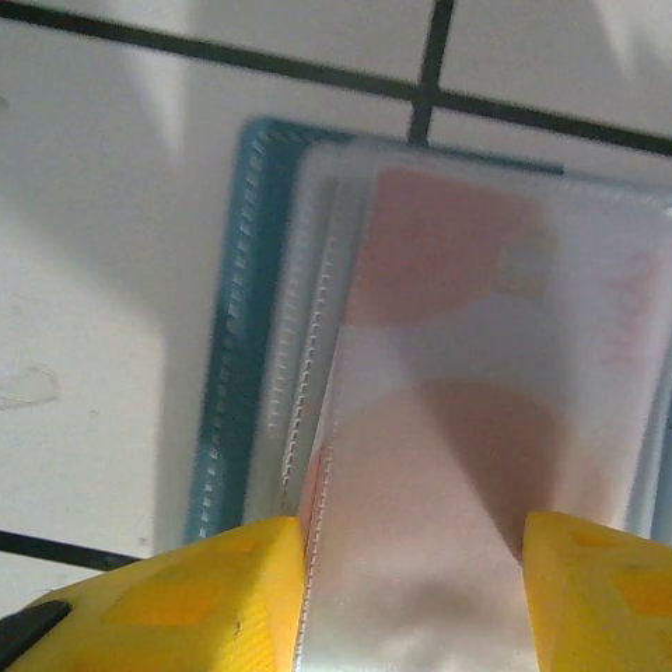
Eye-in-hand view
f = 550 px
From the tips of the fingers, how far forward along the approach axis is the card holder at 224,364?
2.4 centimetres
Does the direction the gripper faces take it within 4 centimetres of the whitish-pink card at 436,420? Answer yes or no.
Yes
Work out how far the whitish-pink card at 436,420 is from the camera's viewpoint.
9.5 centimetres
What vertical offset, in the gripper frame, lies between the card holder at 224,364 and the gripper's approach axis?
Up by 2.2 centimetres
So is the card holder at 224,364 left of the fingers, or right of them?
Left
